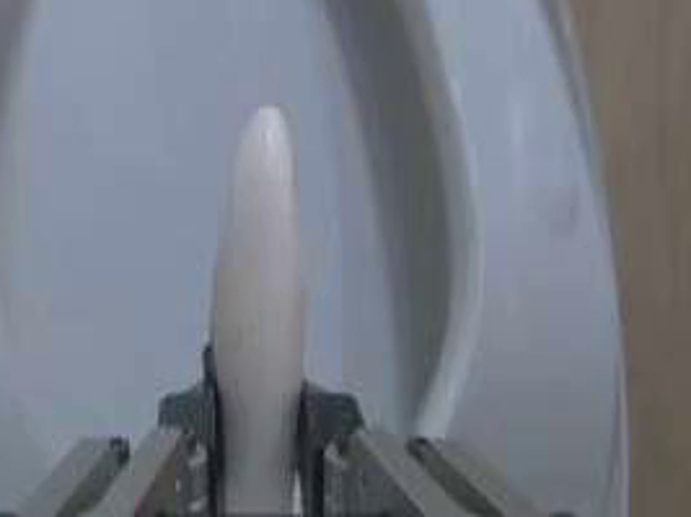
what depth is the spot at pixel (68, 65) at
32 cm
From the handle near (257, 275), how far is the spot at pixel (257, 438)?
3 cm
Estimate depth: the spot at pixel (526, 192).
38 cm
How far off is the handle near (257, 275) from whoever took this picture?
19 cm
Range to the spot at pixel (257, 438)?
19 cm
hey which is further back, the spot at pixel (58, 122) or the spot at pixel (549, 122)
The spot at pixel (549, 122)
